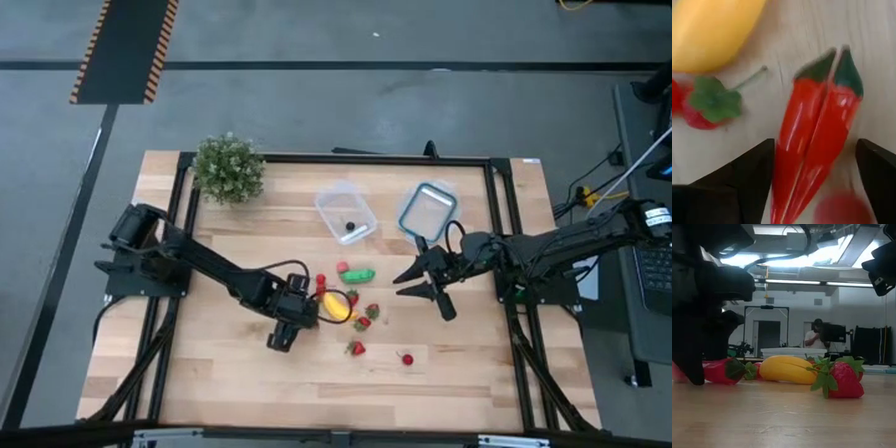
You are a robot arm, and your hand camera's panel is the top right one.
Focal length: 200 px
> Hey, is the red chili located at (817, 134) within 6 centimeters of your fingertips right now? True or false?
True.
